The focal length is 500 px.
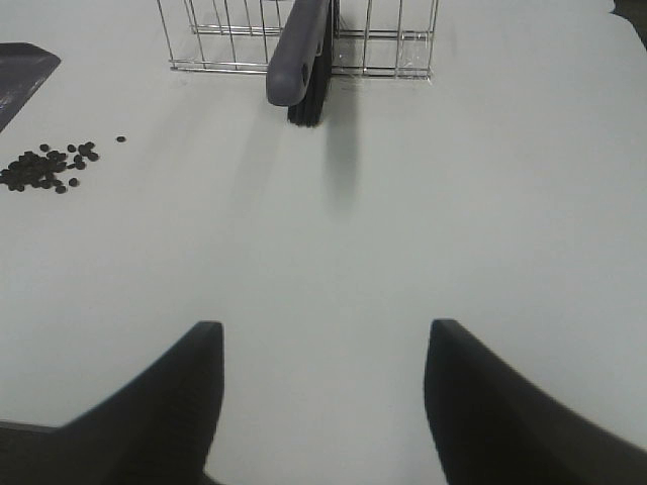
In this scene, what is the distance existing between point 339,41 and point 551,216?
334 mm

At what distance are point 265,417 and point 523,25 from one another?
1.827 ft

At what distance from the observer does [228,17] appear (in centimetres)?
62.2

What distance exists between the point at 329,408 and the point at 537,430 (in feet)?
0.923

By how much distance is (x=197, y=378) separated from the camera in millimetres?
95

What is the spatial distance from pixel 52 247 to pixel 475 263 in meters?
0.350

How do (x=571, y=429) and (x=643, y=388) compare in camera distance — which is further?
(x=643, y=388)

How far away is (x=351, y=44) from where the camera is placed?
0.617 m

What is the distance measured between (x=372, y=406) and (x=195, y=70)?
0.427m

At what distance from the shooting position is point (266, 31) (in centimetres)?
63.5

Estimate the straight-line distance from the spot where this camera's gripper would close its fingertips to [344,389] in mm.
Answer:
240

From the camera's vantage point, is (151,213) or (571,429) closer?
(571,429)

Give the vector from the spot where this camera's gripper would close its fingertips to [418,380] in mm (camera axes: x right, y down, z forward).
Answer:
(65, 76, 228)

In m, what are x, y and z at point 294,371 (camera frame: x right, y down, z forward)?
(-0.020, 0.102, 0.355)

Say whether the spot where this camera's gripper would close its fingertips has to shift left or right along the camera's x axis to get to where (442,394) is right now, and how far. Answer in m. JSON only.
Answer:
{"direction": "right", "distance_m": 0.025}

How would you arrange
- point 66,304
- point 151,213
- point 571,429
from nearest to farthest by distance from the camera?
point 571,429
point 66,304
point 151,213

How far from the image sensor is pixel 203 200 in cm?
45.7

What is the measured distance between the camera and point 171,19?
25.71 inches

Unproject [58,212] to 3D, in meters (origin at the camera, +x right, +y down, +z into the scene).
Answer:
(-0.234, -0.011, 0.450)

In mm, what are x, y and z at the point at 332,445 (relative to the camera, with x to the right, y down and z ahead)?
(5, 140, 324)

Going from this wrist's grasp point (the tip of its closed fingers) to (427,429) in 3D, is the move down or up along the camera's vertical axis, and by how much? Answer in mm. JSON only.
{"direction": "down", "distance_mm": 101}

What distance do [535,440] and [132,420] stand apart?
0.058 metres

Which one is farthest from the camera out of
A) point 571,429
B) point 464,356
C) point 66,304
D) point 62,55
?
point 62,55

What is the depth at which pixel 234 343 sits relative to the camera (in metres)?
0.368

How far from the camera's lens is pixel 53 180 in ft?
1.556

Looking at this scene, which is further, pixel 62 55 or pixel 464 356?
pixel 62 55

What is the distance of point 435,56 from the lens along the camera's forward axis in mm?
597
